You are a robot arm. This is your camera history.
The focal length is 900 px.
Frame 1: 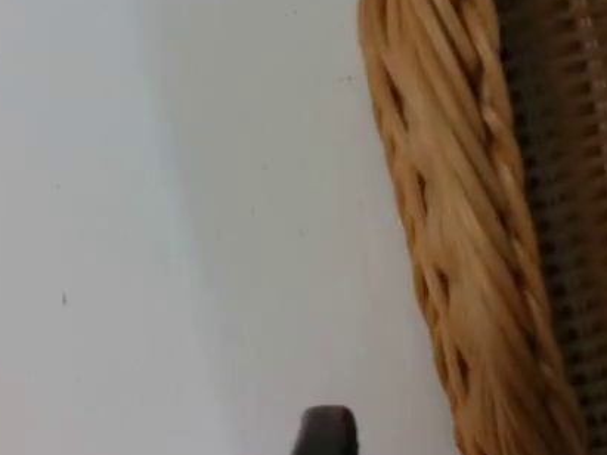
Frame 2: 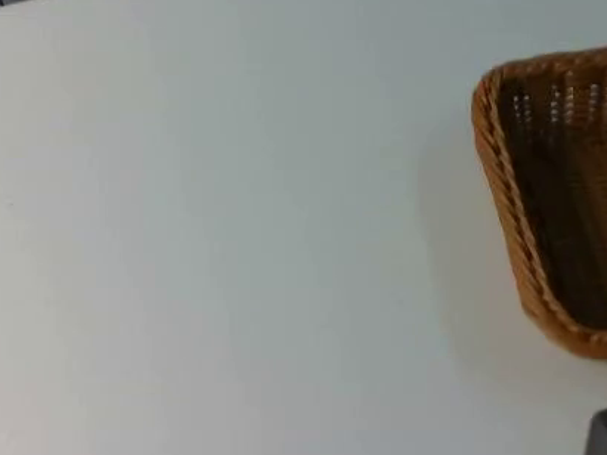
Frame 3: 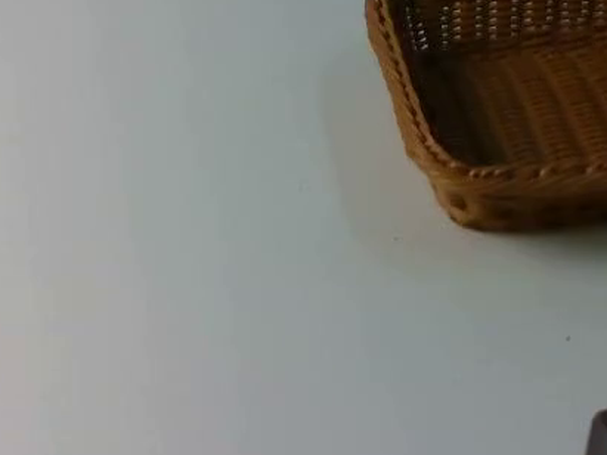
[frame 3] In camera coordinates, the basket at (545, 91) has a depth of 58.7cm.
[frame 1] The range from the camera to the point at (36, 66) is 19.8cm.
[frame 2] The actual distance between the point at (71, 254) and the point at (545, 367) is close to 29.5cm.
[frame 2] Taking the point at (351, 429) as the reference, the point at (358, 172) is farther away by 9.4cm.
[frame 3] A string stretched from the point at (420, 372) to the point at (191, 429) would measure 11.6cm.
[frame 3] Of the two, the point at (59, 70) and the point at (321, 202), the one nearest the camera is the point at (321, 202).
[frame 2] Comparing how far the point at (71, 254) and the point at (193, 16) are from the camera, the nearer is the point at (71, 254).
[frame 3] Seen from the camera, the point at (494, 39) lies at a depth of 61.2cm.
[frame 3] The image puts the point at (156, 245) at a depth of 52.0cm.
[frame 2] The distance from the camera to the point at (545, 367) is 50.0cm.
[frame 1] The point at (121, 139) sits 20.3cm from the camera.
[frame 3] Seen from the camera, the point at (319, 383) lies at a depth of 45.2cm.
